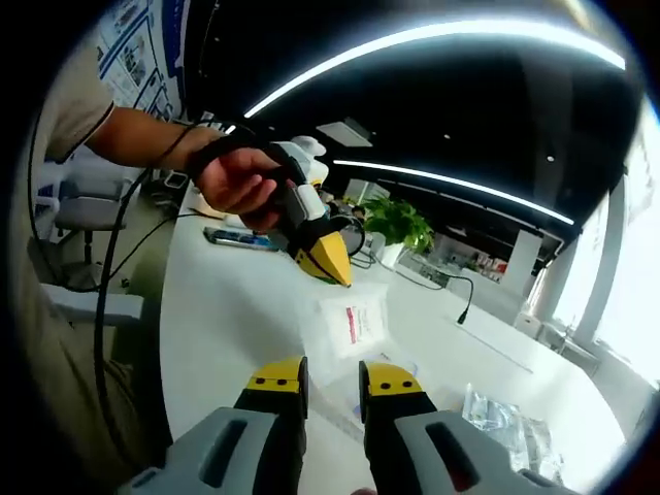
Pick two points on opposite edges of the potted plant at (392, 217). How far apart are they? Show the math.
Physical span ≈ 25.7 cm
Opposite edges: (382, 196), (407, 247)
Span in pixels = √((407 - 382)² + (247 - 196)²) = 57 px
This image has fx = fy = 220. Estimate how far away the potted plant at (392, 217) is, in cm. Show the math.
Depth = focal length × physical span / span in pixels = 220 × 25.7 / 57 = 99.2 cm
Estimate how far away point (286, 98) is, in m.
3.38
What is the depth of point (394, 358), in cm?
23.7
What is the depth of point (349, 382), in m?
0.17
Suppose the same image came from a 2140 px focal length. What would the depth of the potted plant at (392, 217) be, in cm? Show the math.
Depth = focal length × physical span / span in pixels = 2140 × 25.7 / 57 = 964.9 cm
